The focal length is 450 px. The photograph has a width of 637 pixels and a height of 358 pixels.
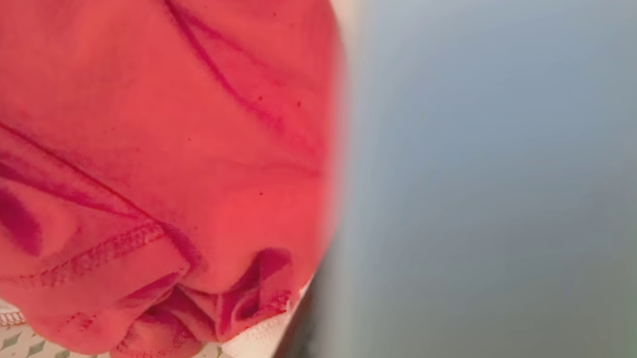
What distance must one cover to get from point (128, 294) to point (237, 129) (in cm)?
6.1

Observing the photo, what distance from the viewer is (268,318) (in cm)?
16.4

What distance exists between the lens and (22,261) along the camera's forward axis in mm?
140

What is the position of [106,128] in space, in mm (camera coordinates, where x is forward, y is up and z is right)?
(140, 15, -61)

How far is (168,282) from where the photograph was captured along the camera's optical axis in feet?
0.50

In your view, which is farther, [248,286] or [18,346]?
[18,346]

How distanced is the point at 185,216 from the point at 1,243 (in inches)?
1.88

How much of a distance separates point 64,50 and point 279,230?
0.08 metres

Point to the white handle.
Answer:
(516, 128)

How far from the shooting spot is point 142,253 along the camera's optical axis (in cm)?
14.6

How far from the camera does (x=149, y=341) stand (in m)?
0.17

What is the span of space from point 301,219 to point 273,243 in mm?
12

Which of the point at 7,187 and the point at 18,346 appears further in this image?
the point at 18,346

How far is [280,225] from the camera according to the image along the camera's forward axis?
0.466 feet

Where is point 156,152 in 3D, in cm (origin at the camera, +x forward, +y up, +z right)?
(14.0, 0.8, -4.7)

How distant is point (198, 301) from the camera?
0.542 ft

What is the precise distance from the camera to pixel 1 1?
5.41 inches
